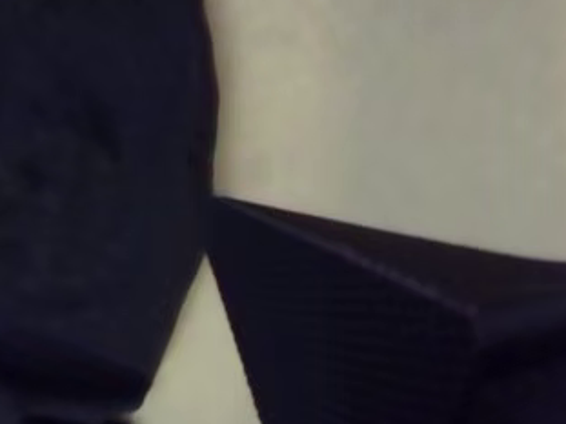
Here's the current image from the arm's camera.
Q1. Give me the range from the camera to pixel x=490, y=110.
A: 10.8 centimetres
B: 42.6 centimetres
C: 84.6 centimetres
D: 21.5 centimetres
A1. D

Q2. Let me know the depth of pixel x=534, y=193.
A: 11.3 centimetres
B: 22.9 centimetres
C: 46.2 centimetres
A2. B

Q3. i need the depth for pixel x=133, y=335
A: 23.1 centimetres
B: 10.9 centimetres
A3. A

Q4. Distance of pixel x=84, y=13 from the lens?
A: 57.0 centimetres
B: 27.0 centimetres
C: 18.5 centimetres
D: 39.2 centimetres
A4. C

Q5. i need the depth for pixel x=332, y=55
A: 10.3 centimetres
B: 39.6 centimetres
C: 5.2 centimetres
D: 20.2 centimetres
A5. D

